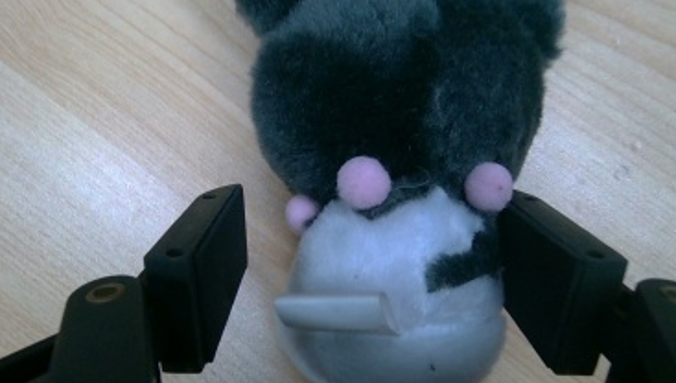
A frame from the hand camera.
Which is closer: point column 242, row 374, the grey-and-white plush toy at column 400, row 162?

The grey-and-white plush toy at column 400, row 162.

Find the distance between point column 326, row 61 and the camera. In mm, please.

About 86 millimeters.

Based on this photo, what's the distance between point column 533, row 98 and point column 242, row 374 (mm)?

About 111 millimeters.

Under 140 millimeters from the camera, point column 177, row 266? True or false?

True.

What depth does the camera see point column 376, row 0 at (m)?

About 0.086 meters.

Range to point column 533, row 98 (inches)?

About 3.1 inches.

